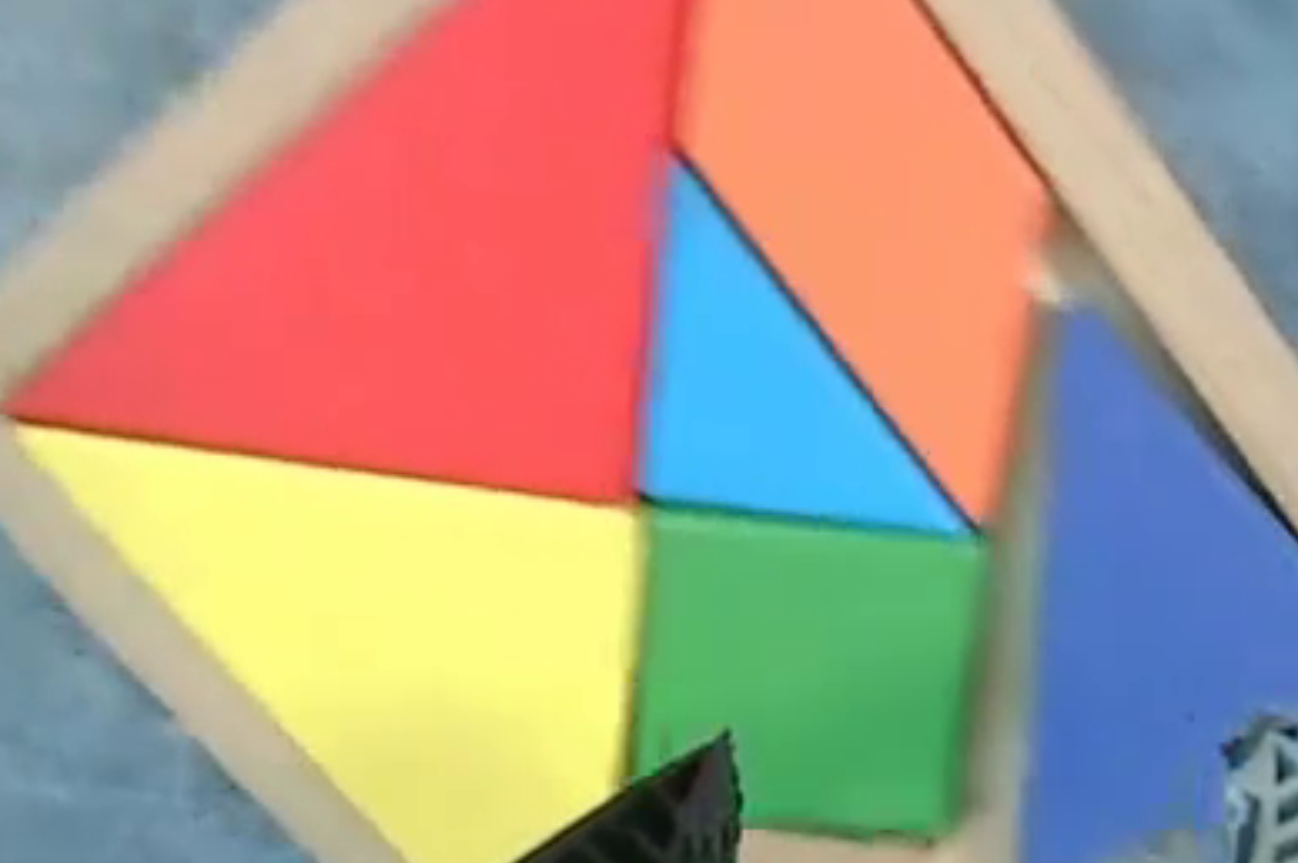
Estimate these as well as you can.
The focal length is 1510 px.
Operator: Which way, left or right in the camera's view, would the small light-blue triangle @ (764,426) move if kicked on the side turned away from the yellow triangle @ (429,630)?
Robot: left
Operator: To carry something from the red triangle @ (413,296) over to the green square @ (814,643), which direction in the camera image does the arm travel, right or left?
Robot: right
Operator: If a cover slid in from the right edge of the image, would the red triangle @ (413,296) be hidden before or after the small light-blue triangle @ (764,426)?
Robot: after
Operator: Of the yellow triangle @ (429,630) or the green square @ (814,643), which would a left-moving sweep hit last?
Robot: the yellow triangle
